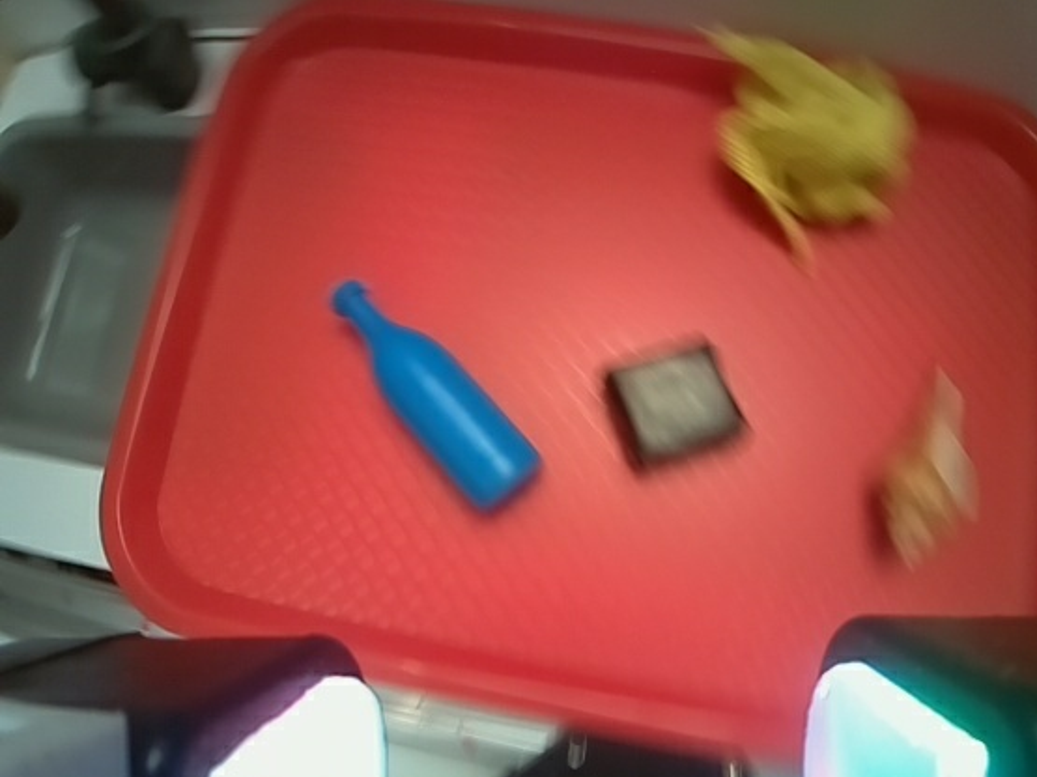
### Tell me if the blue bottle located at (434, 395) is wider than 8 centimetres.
No

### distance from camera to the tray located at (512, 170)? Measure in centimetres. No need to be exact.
About 31 centimetres

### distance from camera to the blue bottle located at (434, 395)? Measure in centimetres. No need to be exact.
About 27 centimetres

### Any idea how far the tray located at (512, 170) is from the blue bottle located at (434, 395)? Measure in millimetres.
About 126 millimetres

